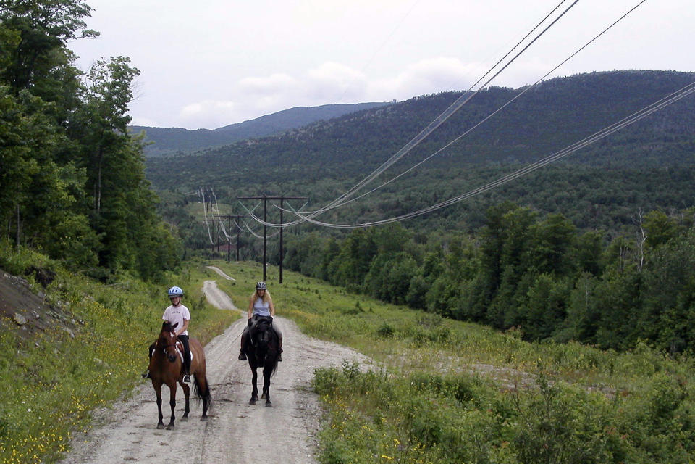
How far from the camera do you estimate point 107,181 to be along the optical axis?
3666 centimetres

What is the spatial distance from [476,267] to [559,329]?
22.7 meters

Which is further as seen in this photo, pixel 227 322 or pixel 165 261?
pixel 165 261

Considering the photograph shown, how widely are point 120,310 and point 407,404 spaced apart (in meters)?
15.3

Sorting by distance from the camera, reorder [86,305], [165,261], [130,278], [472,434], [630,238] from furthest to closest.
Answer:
1. [630,238]
2. [165,261]
3. [130,278]
4. [86,305]
5. [472,434]

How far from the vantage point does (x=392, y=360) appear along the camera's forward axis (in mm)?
20312

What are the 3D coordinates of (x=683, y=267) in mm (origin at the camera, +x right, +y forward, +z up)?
(25054, 41000, -2676)

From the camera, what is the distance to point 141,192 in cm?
4300

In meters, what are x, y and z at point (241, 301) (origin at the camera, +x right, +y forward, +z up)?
(-9.89, 51.22, -6.45)

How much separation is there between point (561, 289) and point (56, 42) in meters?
48.5

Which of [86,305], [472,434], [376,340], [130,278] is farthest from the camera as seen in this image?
[130,278]

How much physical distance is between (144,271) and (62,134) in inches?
714

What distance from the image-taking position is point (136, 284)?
3359 cm

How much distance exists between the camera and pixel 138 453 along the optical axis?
26.7 feet

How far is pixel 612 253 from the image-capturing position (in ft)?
201

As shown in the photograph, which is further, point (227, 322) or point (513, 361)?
point (227, 322)

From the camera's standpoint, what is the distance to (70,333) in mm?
16109

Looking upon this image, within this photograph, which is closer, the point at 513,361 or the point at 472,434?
the point at 472,434

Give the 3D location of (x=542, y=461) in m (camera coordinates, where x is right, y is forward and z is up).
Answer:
(3.34, 9.41, -3.93)

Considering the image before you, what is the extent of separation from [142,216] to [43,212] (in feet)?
63.7

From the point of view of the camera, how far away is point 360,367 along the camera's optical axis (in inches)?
731

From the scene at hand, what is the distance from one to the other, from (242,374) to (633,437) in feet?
32.2

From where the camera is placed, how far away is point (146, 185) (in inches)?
1863
